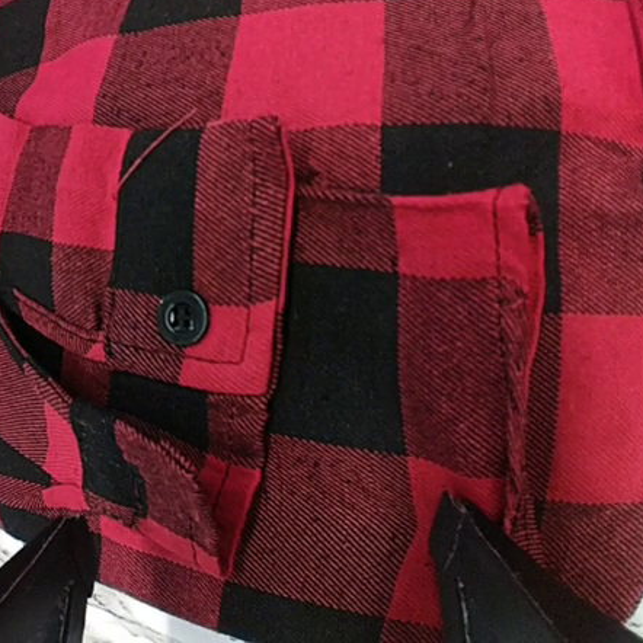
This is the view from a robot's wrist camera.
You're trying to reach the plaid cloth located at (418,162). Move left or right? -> Right.
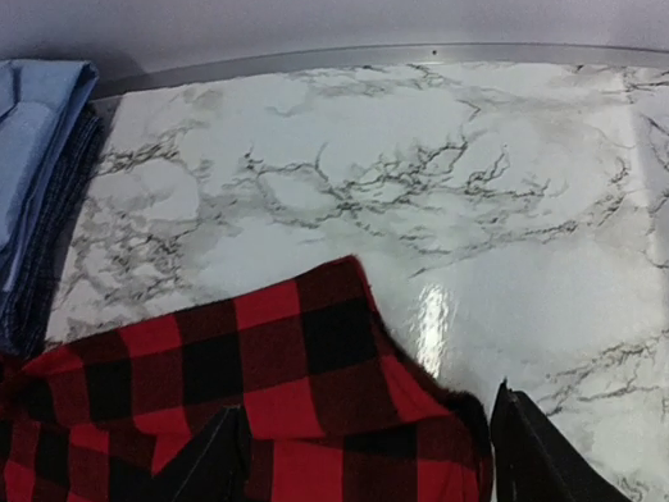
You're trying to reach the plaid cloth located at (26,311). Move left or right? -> Left.
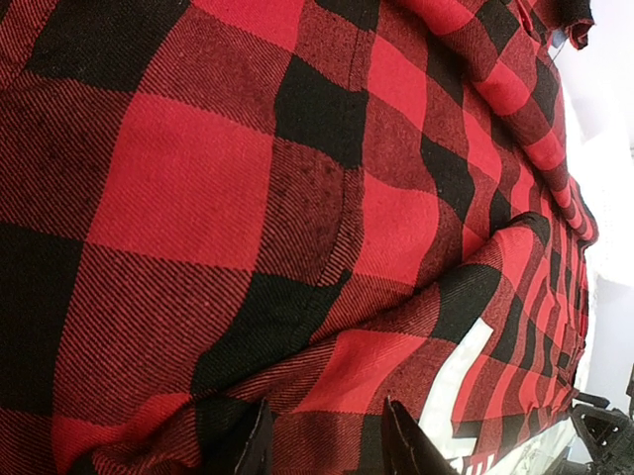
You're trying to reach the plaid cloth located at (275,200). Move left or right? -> Left.
